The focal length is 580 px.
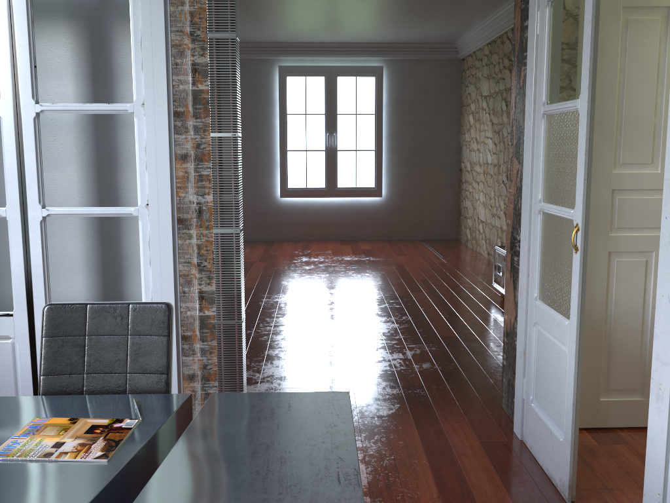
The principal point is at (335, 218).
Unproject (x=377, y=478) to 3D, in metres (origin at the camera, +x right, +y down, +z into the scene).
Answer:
(0.18, 1.13, 2.53)

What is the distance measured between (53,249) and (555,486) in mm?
2530

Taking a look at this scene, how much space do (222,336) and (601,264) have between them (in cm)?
185

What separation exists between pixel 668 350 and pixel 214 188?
1725mm

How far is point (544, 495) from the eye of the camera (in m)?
2.40

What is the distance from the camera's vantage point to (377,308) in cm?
523

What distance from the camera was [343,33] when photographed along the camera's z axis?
7922 millimetres

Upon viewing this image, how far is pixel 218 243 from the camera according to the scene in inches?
96.1

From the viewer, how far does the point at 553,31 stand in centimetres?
249

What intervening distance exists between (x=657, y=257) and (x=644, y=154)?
51 cm

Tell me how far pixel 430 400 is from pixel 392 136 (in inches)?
241

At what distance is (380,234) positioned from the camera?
9.15 m

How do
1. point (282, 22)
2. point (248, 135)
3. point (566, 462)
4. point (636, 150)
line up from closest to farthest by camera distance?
point (566, 462)
point (636, 150)
point (282, 22)
point (248, 135)

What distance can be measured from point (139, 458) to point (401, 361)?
104 inches

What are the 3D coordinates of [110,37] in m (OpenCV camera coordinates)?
(-1.05, -0.85, 2.70)

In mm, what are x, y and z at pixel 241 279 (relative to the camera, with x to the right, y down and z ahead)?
(-398, 255, 2453)

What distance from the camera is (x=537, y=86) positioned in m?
2.63

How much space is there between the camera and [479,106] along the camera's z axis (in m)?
7.92

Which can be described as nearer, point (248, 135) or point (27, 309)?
point (27, 309)

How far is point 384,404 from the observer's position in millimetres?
3262

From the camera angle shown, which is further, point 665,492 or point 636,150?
point 636,150

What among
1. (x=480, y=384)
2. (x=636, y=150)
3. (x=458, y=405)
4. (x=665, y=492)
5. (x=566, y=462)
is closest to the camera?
(x=665, y=492)

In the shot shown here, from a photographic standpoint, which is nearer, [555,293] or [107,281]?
[555,293]
